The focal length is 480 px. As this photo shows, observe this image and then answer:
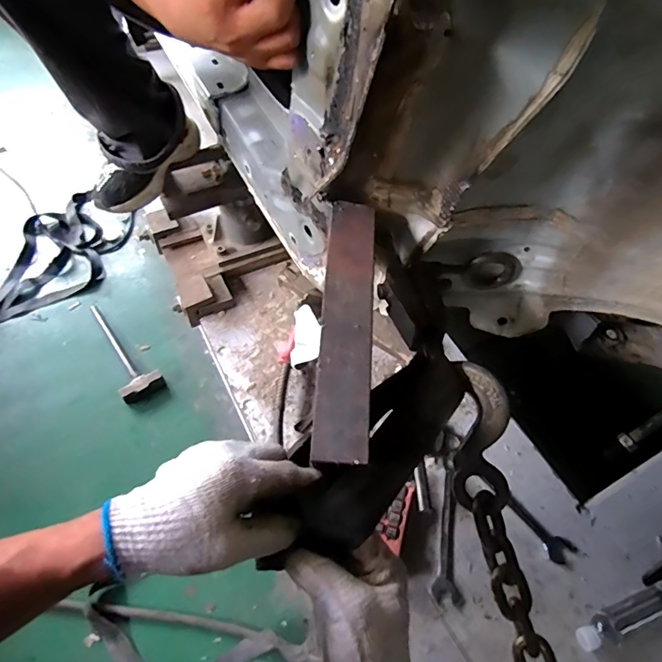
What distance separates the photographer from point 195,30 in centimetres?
42.0

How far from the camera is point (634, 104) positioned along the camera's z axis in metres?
0.401

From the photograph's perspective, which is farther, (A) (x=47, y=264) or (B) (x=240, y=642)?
(A) (x=47, y=264)

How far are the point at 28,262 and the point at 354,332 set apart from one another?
2.004 meters

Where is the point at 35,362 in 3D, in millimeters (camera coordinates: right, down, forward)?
(-1050, 114, 1728)

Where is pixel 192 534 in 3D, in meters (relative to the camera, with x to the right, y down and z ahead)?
(-0.092, 0.136, 0.321)

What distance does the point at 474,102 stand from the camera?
390 millimetres

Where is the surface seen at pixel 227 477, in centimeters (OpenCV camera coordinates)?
(-7.2, 10.3, 33.7)

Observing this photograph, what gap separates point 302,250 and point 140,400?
3.623 feet

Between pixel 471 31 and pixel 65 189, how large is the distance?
2698 millimetres

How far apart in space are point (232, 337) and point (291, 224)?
0.434 metres

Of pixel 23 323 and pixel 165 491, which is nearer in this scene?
pixel 165 491

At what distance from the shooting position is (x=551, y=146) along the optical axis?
0.477m

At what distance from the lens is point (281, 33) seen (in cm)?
40.0

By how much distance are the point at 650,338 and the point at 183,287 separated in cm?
95.5

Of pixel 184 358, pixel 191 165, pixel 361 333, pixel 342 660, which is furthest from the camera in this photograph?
pixel 184 358

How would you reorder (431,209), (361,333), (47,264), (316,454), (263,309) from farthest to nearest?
(47,264), (263,309), (431,209), (361,333), (316,454)

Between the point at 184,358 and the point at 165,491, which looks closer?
the point at 165,491

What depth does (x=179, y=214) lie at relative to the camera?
1001 mm

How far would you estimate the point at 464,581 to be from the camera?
31.94 inches

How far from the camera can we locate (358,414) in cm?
39.5

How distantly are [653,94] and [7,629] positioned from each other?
631mm

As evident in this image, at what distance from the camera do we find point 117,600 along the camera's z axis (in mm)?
1237
